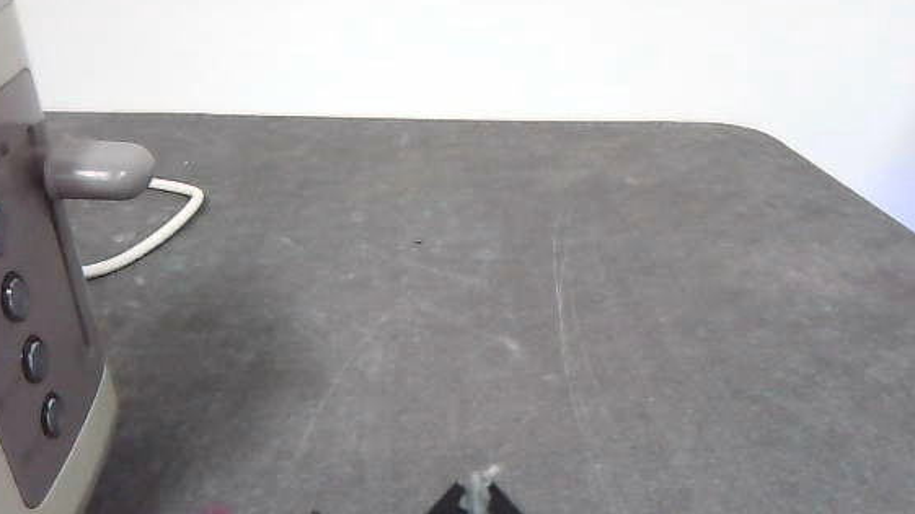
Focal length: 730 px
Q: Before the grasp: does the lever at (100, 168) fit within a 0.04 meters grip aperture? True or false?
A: true
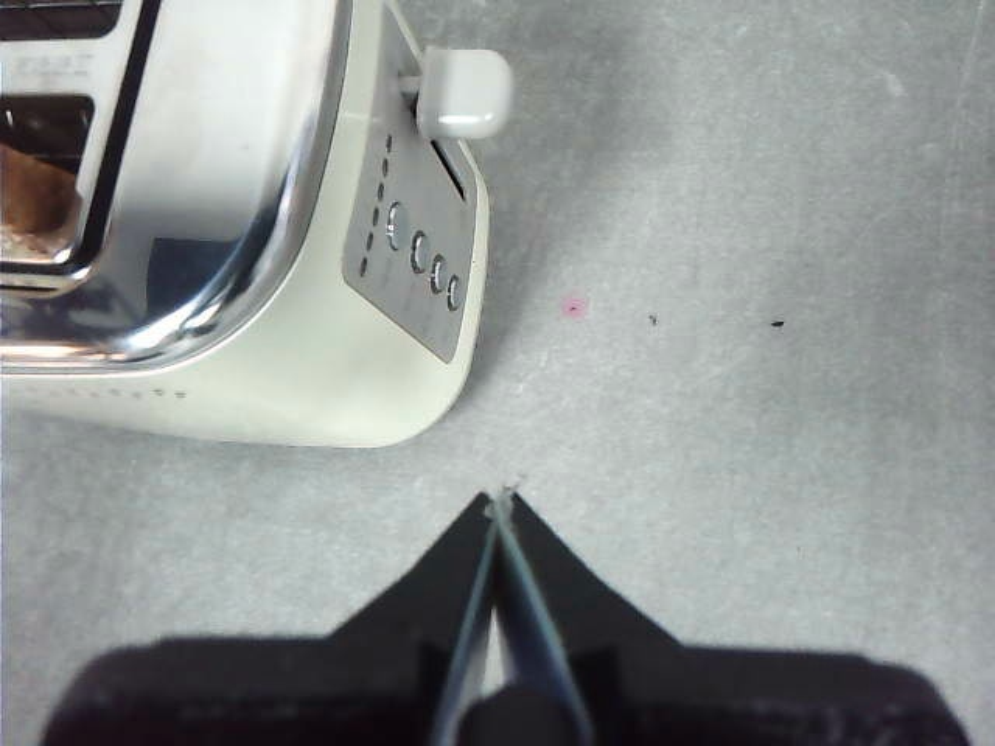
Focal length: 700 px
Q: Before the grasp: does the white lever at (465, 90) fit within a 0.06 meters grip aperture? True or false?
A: true
